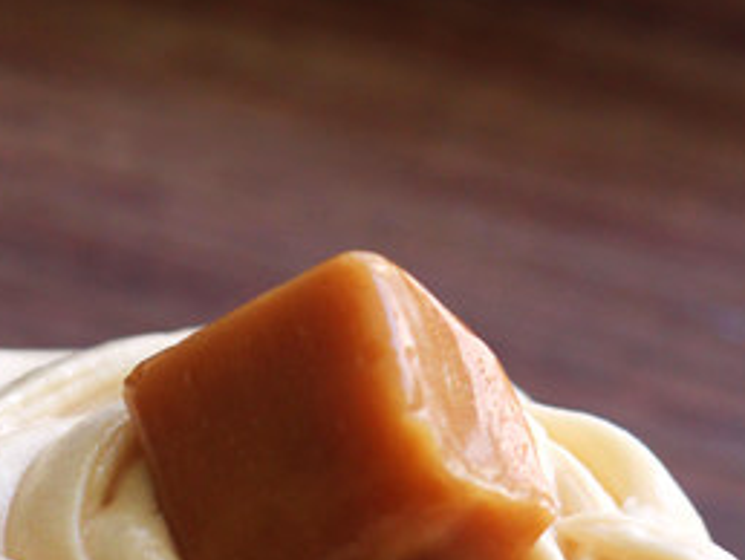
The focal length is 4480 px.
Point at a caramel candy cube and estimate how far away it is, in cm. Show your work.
Pixel: (339, 437)
Opposite edges: (131, 408), (541, 466)
Apparent span = √((541 − 131)² + (466 − 408)²) = 414 px
Physical span ≈ 2.7 cm
Distance = focal length × physical span / apparent span = 4480 × 2.7 / 414 = 29.2 cm
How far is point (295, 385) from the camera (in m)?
0.293
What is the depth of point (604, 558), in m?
0.303
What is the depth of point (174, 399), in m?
0.299
